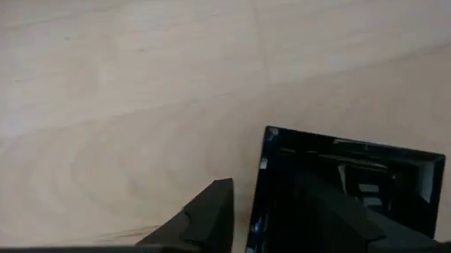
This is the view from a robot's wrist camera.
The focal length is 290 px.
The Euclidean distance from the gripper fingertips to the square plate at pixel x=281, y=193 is 1.9 cm.
